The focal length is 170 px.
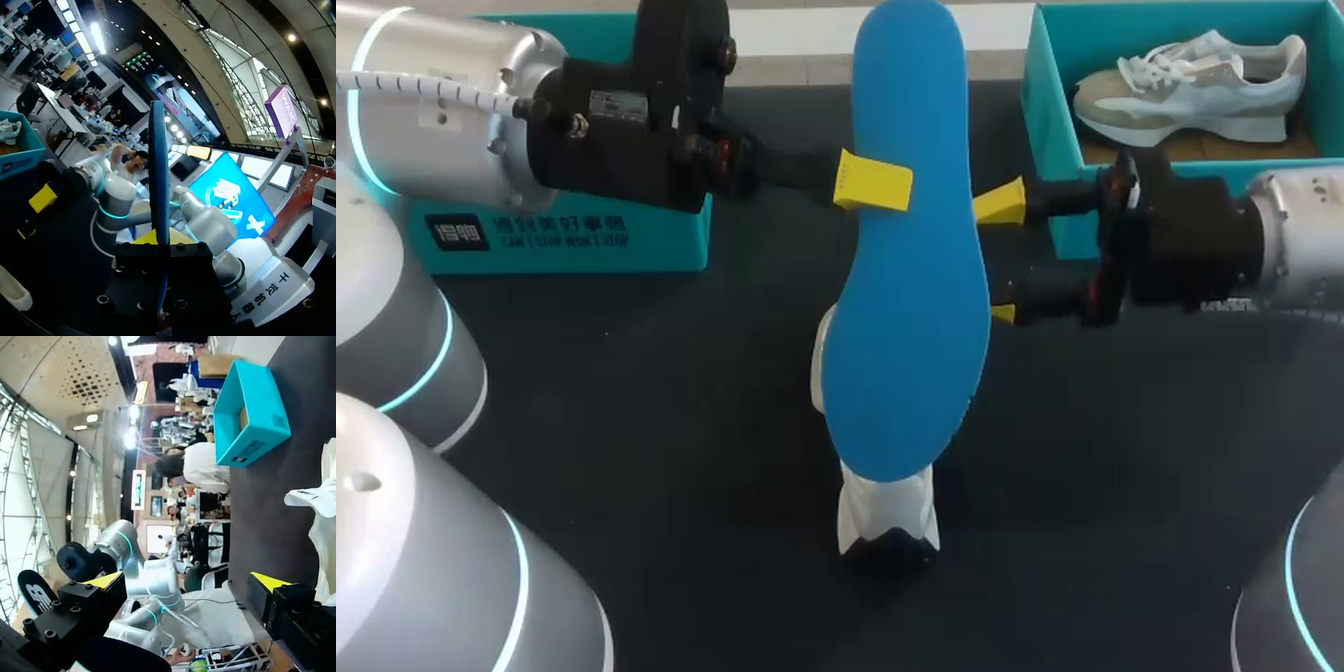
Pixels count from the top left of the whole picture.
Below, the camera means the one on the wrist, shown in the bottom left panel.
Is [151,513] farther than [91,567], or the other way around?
[151,513]

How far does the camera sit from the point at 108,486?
20.018 ft

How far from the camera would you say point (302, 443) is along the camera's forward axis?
318 mm

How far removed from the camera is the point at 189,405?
170.99 inches

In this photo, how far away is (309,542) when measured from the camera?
294 mm

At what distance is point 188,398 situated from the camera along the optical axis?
427.9 centimetres

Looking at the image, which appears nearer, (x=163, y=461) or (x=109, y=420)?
(x=163, y=461)

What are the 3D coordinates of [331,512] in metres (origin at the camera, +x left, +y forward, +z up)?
(-0.189, 0.130, -0.006)

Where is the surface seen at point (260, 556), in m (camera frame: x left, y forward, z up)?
(-0.342, 0.548, -0.196)

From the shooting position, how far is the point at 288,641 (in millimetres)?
40

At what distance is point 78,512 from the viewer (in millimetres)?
5607

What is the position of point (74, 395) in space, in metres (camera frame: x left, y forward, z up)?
(3.422, 4.499, 3.859)

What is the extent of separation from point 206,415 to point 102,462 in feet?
12.740

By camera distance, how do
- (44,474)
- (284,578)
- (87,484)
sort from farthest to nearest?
1. (87,484)
2. (44,474)
3. (284,578)

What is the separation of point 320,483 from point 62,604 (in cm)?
45.1

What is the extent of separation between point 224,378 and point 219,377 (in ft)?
0.280

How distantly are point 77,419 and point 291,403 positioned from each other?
6.573 metres

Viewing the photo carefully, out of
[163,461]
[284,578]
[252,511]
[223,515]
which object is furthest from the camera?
[223,515]

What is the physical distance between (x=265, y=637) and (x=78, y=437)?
6.955m

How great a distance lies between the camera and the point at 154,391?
208.08 inches

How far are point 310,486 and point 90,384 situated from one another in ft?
20.421

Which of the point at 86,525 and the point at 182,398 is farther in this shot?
the point at 86,525

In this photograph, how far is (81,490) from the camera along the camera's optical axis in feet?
18.601
